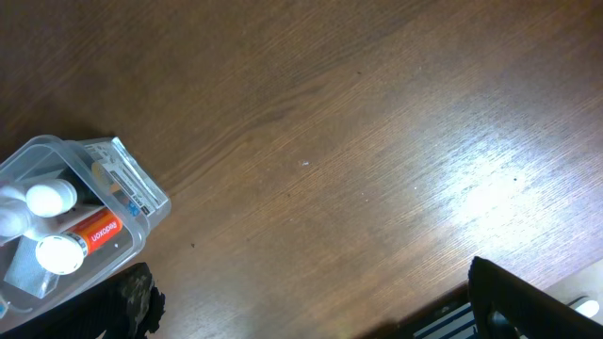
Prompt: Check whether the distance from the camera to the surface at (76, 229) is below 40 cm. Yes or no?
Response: Yes.

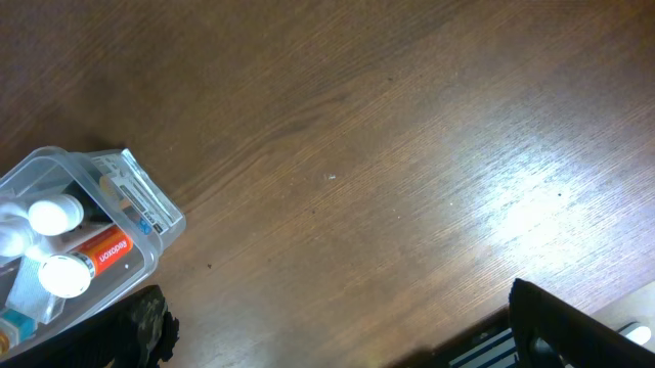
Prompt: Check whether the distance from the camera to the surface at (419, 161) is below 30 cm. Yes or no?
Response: No.

